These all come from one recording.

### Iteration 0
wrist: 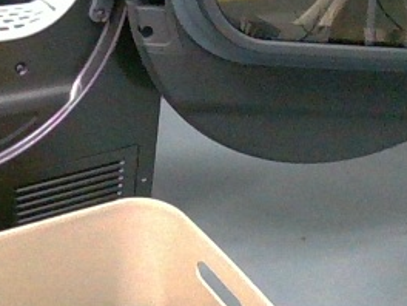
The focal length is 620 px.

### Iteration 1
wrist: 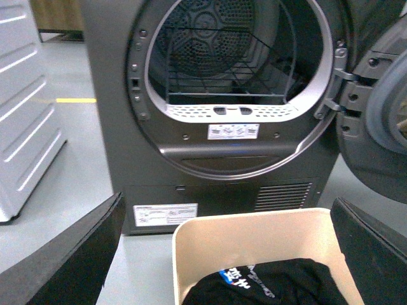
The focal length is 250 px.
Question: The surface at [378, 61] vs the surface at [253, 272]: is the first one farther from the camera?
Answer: nope

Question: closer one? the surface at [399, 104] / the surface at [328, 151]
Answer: the surface at [399, 104]

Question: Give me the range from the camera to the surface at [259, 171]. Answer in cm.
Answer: ~62.8 cm

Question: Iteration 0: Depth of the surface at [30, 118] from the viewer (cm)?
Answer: ~68.1 cm

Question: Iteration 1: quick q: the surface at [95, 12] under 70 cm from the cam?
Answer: yep

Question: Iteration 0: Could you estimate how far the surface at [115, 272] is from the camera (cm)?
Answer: ~67.8 cm

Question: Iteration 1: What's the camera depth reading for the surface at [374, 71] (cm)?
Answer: ~44.5 cm

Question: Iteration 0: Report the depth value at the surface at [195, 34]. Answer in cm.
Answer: ~64.2 cm

